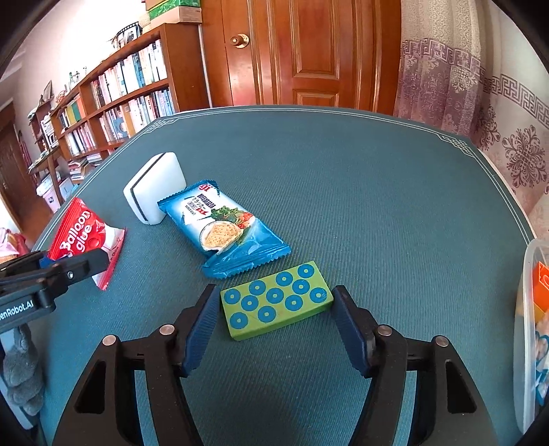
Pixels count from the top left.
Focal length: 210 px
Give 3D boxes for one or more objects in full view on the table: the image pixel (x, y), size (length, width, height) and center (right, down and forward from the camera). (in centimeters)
- blue snack packet: [234, 241]; [10.6, 5.0, 2.3]; [-4.5, 0.4, 15.4] cm

